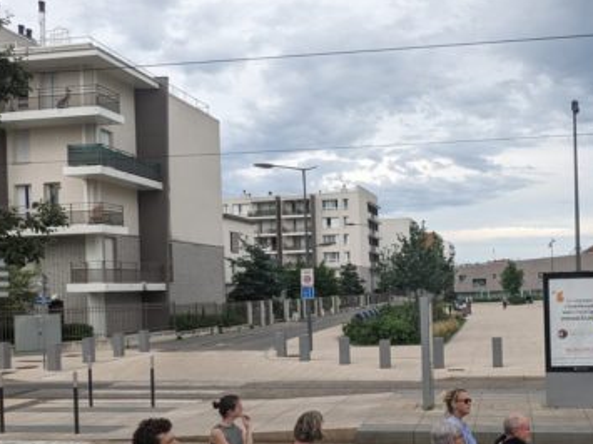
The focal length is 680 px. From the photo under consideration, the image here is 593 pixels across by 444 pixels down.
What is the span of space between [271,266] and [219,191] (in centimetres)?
678

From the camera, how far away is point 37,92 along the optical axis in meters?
39.9

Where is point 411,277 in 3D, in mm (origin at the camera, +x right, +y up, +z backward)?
(6320, -3079, -36722)

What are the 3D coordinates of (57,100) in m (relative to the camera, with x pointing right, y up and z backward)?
(-12.14, 6.16, -39.97)

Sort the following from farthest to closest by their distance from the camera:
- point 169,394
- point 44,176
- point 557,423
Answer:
point 44,176 > point 169,394 > point 557,423

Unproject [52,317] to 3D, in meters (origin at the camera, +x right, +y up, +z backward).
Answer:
(-8.31, -3.49, -25.91)

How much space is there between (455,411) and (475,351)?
21134 millimetres

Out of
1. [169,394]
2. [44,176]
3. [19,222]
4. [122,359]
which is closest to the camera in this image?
[19,222]

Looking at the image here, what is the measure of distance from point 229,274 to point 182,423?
209 feet

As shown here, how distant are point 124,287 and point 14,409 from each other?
21.7 m

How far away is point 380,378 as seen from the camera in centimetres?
1938

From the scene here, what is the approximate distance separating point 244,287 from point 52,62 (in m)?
19.9

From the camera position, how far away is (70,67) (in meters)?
40.2

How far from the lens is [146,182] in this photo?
136 ft

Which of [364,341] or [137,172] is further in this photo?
[137,172]

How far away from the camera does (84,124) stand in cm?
3958

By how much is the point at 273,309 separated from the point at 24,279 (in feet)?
78.2

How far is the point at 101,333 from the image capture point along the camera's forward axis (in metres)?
37.2

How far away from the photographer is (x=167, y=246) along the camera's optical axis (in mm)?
42499

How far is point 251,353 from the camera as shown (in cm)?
2879

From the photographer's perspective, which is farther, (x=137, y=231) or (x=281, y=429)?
(x=137, y=231)

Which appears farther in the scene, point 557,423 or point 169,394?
point 169,394

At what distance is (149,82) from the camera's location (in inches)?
1716
